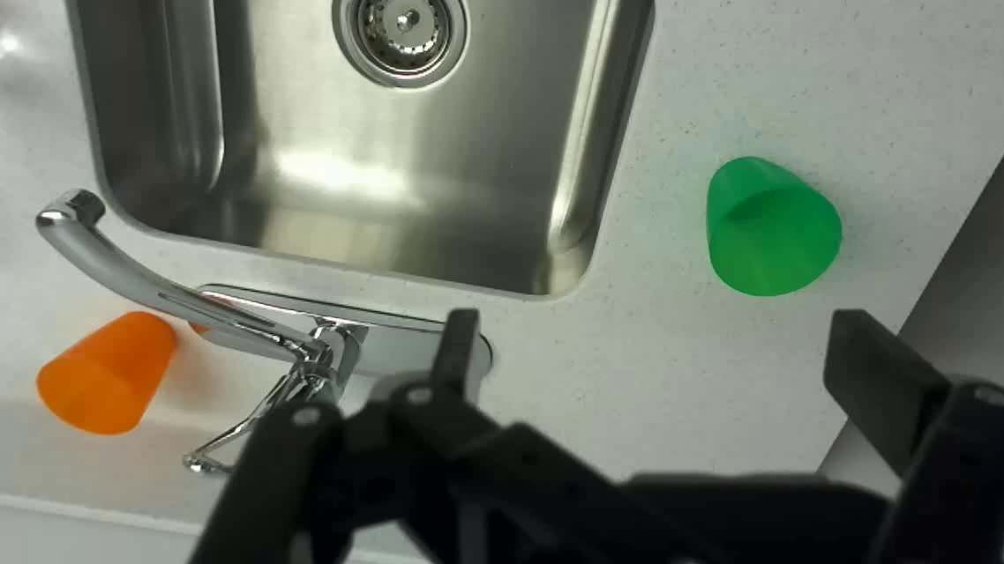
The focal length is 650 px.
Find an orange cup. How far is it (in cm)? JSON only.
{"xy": [96, 384], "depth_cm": 52.6}
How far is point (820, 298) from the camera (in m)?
0.506
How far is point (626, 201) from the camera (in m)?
0.473
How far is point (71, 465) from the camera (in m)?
0.551
